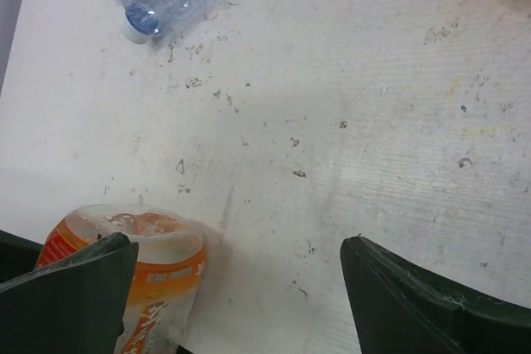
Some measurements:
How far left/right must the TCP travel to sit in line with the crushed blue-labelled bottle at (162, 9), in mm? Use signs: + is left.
74
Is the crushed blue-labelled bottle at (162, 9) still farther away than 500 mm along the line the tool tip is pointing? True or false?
False.
